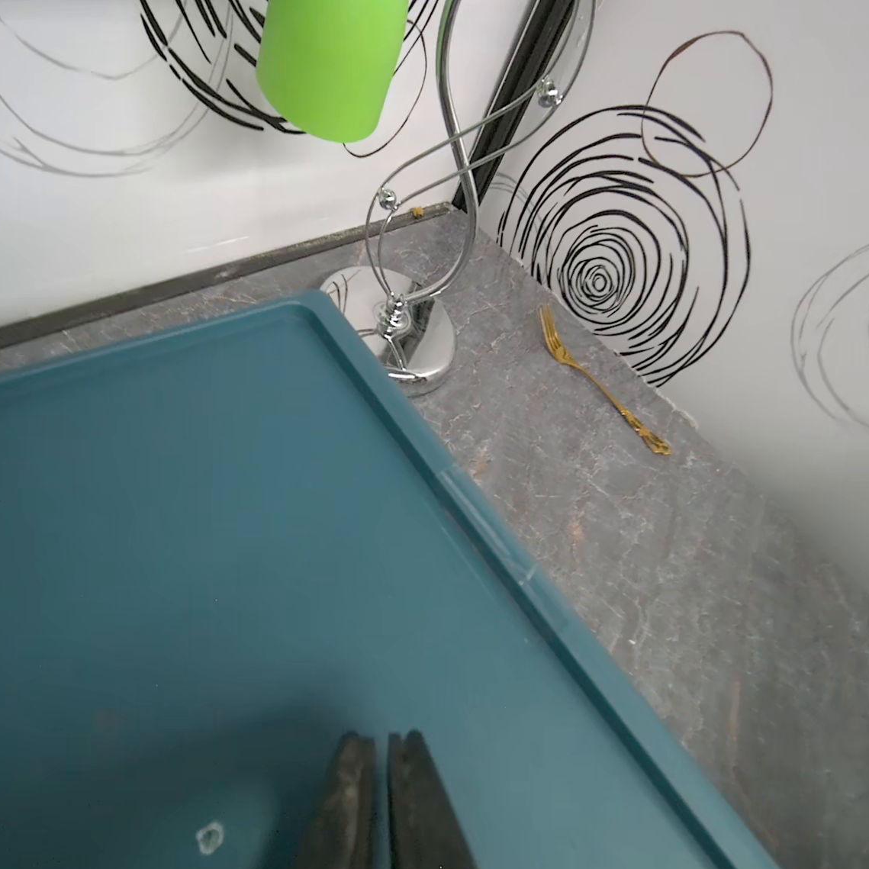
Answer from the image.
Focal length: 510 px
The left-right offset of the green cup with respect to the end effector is 0.026 metres left.
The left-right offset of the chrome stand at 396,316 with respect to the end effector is 0.017 metres right.
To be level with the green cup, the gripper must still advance 0.289 metres.
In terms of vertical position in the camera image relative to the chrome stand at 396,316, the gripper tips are further down.
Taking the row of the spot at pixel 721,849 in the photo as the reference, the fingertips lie above it.
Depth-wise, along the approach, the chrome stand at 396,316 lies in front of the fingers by 0.429 metres.
